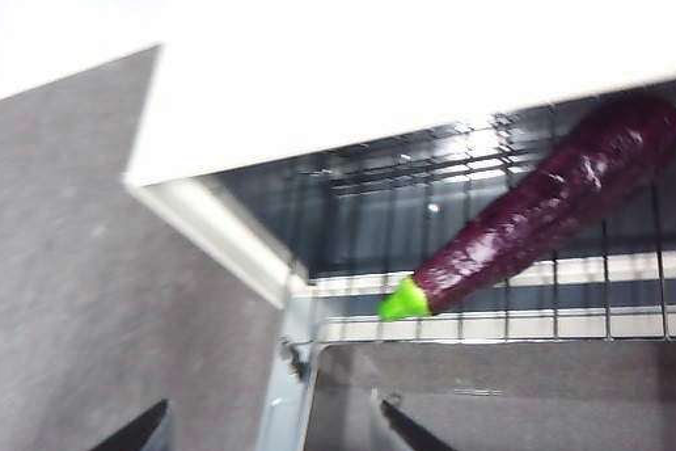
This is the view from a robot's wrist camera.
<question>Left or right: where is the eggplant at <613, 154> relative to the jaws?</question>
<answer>From what I can see, right.</answer>
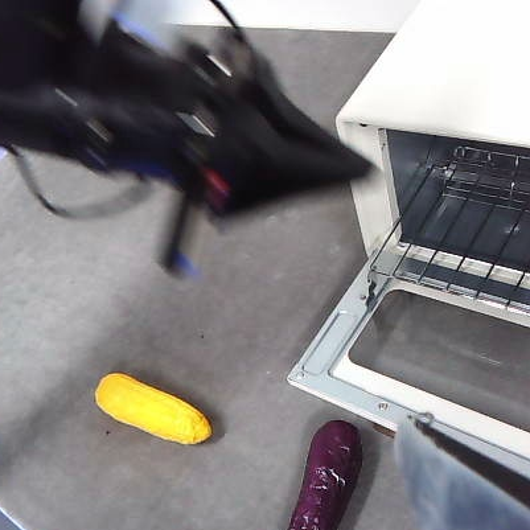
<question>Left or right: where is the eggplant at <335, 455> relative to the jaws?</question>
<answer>From what I can see, right.</answer>
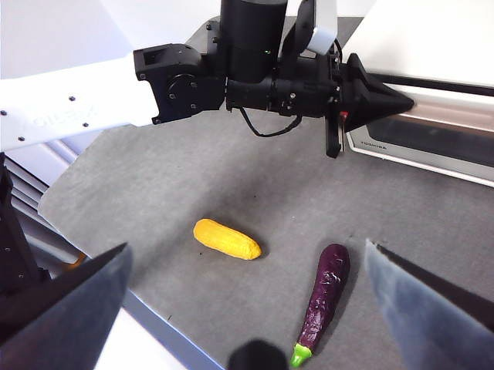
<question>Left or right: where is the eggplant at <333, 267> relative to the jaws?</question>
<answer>From what I can see, right.</answer>
